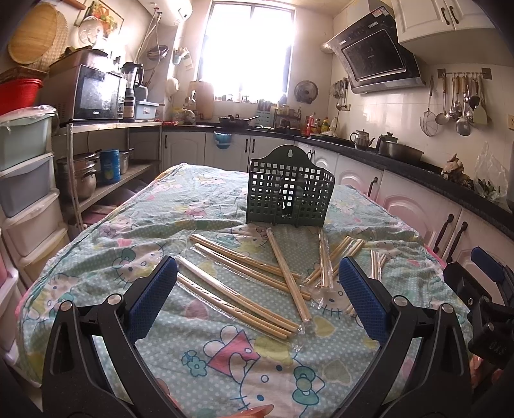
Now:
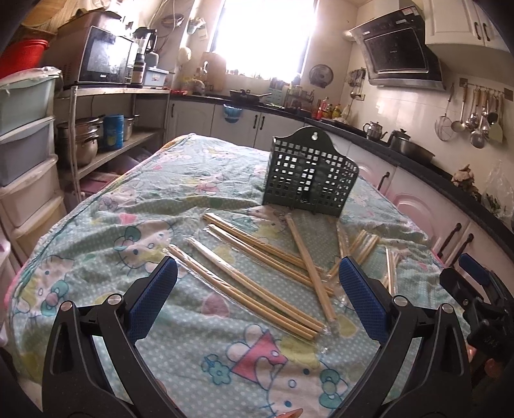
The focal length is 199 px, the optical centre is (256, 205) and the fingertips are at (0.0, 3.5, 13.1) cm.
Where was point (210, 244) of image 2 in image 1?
[195, 260]
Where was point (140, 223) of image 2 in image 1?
[135, 245]
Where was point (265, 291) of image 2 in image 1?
[242, 298]
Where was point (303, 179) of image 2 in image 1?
[283, 195]
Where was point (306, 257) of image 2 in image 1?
[283, 265]
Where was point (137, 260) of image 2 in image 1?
[132, 276]
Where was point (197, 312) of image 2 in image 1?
[180, 316]
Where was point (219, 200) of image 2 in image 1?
[205, 222]
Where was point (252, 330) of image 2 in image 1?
[228, 330]
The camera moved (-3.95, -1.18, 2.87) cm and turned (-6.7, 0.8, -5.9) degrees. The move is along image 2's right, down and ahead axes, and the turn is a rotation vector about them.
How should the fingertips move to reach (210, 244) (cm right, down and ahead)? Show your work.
Same point in image 1: (195, 260)
Lens distortion: too large to triangulate
Depth by eye ≈ 25.2 cm
Right of the camera ≈ -6.0 cm
Down from the camera ≈ 5.1 cm
From the fingertips = (right, down, depth) - fingertips = (-6.0, 5.1, 25.2) - (0.0, 3.5, 13.1) = (-6.0, 1.6, 12.1) cm
Between the fingers? no
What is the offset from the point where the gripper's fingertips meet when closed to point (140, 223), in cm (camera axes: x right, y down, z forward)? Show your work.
Same point in image 1: (135, 245)
Lens distortion: too large to triangulate
Depth by eye ≈ 23.9 cm
Right of the camera ≈ -15.9 cm
Down from the camera ≈ 2.5 cm
From the fingertips = (right, down, depth) - fingertips = (-15.9, 2.5, 23.9) - (0.0, 3.5, 13.1) = (-15.9, -1.0, 10.8) cm
Between the fingers? no
